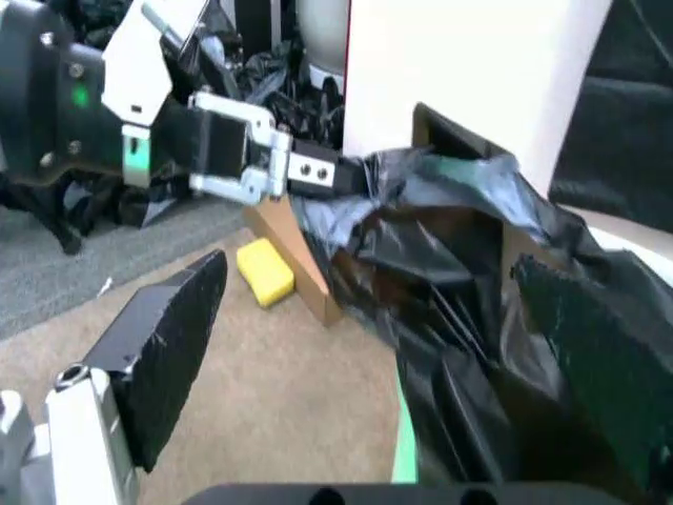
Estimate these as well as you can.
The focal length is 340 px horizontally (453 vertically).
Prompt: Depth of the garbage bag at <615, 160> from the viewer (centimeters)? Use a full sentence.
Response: In this image, the depth of the garbage bag at <615, 160> is roughly 38.7 centimeters.

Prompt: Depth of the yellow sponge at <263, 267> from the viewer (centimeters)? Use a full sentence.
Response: In this image, the depth of the yellow sponge at <263, 267> is roughly 62.1 centimeters.

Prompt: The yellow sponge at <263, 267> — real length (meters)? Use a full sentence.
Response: Taking its longest dimension, the yellow sponge at <263, 267> measures about 0.108 meters.

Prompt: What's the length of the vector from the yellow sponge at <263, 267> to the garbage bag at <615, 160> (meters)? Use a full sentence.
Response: The distance from the yellow sponge at <263, 267> to the garbage bag at <615, 160> is 0.518 meters.

